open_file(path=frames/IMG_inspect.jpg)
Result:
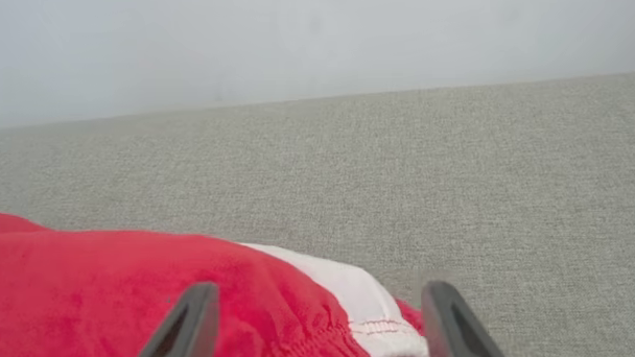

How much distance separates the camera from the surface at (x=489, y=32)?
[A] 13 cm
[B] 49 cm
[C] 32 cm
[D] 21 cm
[B]
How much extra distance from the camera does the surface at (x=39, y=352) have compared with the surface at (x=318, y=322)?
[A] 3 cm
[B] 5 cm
[A]
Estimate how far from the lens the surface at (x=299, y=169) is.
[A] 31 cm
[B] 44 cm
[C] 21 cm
[A]
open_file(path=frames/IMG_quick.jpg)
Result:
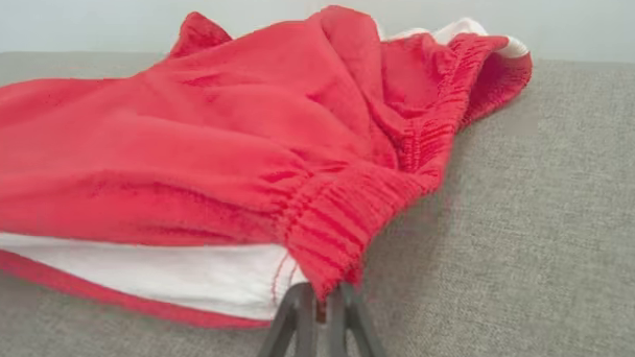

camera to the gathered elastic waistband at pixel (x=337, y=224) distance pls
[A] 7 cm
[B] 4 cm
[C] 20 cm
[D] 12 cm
[D]
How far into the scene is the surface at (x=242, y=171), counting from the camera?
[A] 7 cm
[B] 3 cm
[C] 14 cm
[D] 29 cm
[C]
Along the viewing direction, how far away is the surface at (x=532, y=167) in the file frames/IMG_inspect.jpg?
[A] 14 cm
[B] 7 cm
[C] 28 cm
[C]
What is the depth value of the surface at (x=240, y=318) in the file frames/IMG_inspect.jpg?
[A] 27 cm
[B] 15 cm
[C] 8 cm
[B]
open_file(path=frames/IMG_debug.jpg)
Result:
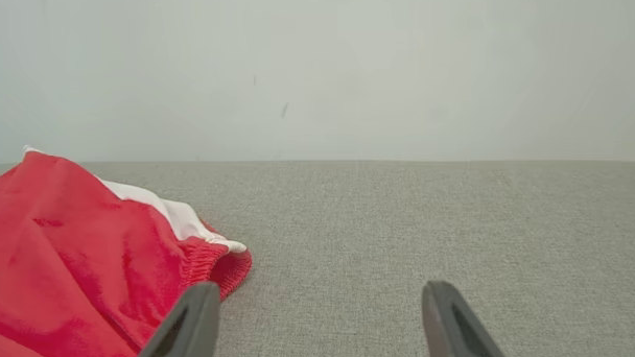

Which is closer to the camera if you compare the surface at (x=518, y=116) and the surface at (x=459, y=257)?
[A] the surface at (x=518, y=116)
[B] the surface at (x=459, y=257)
[B]
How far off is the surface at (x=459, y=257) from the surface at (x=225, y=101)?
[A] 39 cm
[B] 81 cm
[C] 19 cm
[A]
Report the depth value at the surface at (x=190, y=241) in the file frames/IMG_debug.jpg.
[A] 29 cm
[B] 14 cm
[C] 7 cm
[A]
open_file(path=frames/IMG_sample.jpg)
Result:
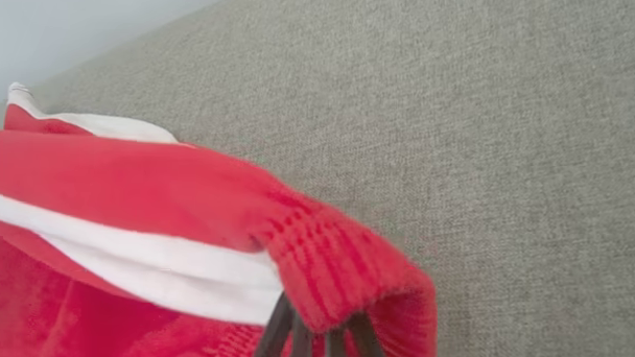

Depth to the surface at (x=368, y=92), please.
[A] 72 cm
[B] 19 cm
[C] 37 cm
[B]
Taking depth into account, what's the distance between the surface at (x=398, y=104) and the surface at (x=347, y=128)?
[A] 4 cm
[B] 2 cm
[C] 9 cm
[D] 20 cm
[B]
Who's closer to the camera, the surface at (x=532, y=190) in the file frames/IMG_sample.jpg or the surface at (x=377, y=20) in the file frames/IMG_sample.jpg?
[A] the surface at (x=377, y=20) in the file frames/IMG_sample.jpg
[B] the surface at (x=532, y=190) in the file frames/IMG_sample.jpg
[B]
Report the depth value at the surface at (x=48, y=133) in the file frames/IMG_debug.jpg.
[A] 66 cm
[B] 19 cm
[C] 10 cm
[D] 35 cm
[A]
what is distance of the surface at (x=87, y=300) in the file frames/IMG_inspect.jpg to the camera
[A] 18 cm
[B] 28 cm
[A]
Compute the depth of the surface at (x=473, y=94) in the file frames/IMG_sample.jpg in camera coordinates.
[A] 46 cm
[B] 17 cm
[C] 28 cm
[B]
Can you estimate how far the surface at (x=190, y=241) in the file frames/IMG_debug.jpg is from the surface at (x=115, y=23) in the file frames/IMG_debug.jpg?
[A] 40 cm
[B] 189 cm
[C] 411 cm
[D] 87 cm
[A]
